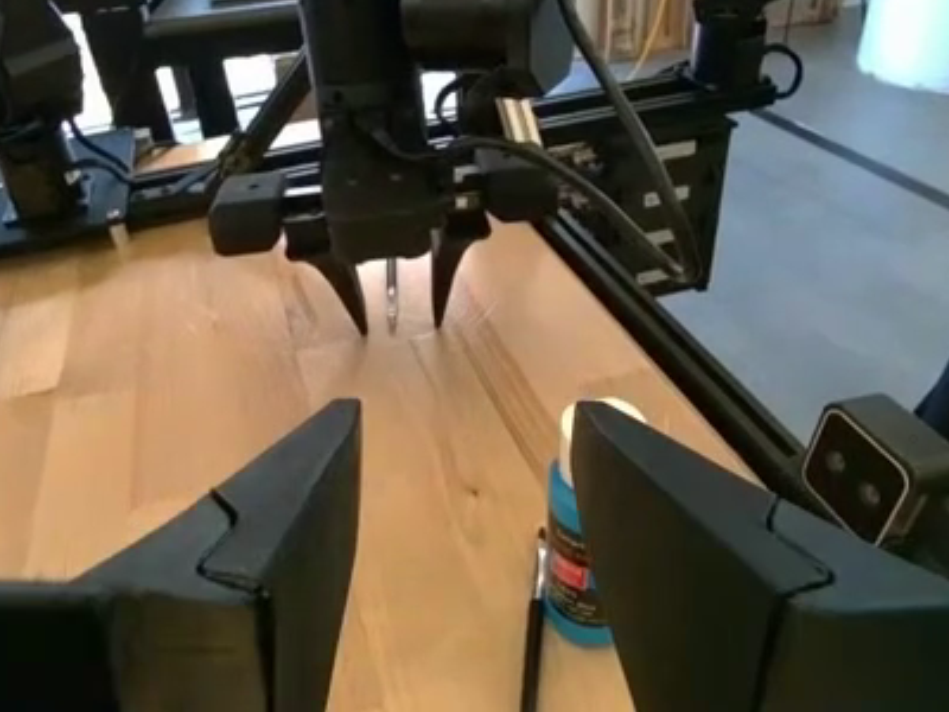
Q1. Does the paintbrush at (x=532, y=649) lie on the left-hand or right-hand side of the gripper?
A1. The answer is right.

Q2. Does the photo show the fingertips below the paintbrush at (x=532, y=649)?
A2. No.

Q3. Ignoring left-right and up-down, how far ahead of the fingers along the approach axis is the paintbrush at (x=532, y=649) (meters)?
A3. About 0.128 m, forward only.

